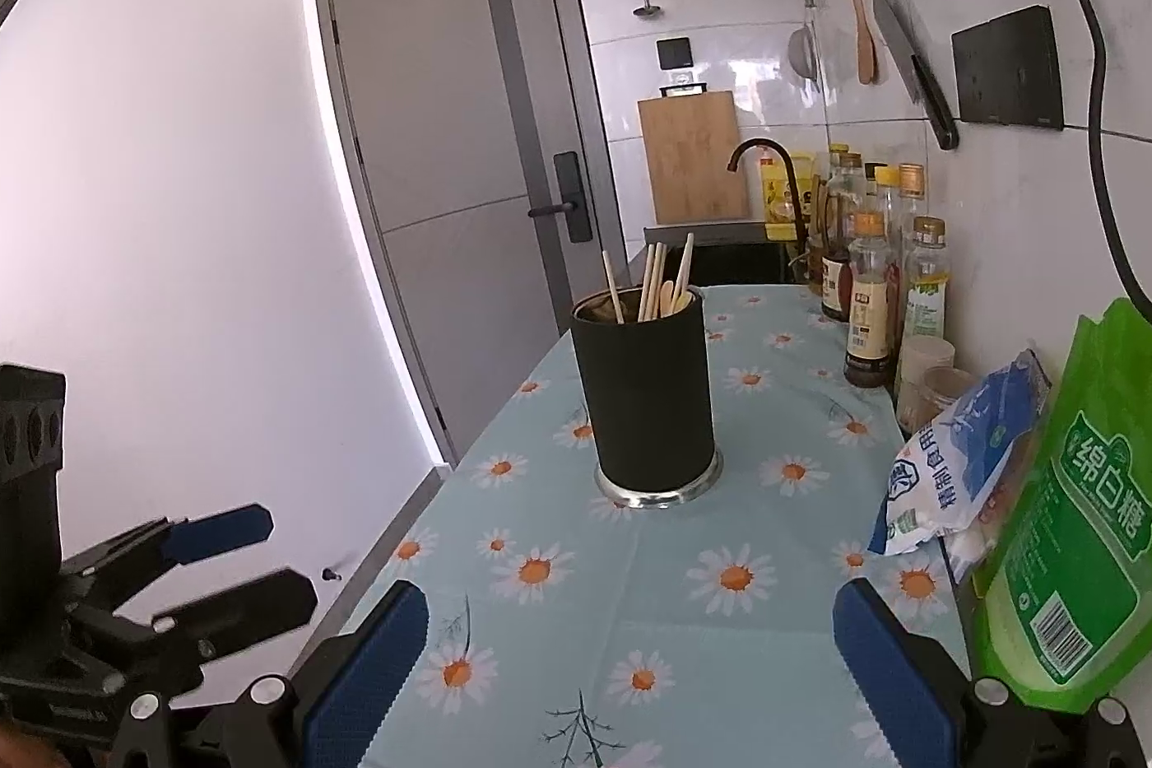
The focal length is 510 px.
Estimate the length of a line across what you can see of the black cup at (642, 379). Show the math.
Actual size ≈ 19.1 cm
Endpoints: (633, 288), (656, 502)
Size in the image = √((656 − 633)² + (502 − 288)²) = 215 px
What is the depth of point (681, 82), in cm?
107.5
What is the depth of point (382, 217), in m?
1.491
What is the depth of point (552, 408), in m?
0.612
